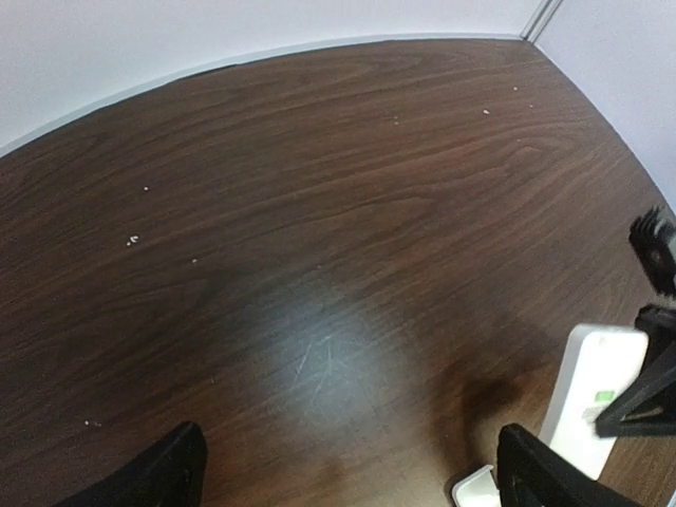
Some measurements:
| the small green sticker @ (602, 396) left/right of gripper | right |
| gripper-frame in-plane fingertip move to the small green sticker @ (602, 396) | 141 mm right and 44 mm down |
